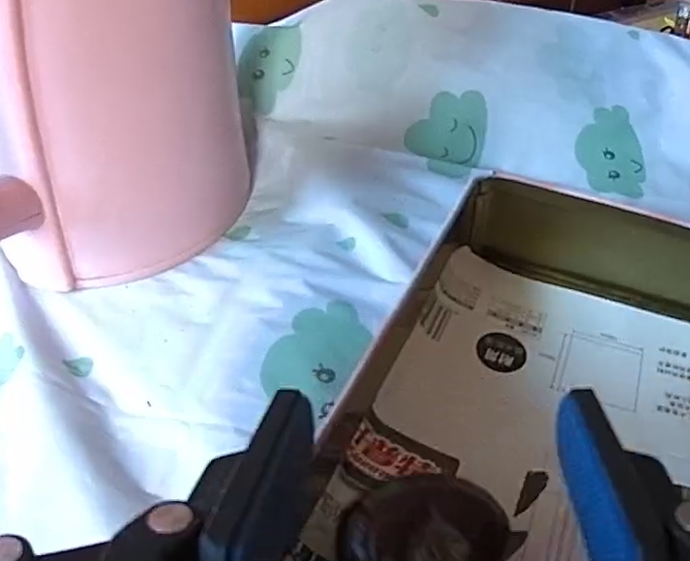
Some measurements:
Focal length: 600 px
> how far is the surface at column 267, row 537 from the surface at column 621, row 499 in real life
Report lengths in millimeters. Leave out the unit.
54
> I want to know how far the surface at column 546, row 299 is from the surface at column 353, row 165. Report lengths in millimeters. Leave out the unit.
120
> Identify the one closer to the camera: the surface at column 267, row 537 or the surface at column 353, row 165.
surface at column 267, row 537
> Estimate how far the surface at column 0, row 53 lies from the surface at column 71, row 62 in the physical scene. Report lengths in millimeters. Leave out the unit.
29
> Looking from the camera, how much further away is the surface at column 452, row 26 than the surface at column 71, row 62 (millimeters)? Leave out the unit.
145
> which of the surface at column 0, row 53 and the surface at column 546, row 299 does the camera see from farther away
surface at column 546, row 299
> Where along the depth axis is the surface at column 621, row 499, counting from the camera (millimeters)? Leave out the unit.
77
